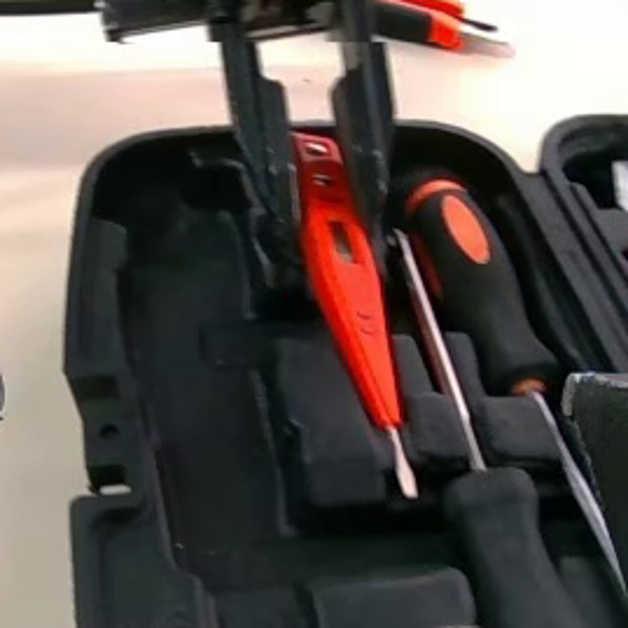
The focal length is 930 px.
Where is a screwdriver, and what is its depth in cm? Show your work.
Location: (332, 234)
Endpoints: (328, 324), (384, 307)
Apparent size = √((384 - 328)² + (324 - 307)²) = 59 px
Physical size ≈ 1.6 cm
Depth = focal length × physical size / apparent size = 930 × 1.6 / 59 = 25.2 cm
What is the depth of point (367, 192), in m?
0.262
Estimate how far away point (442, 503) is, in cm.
21.8
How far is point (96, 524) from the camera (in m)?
0.199
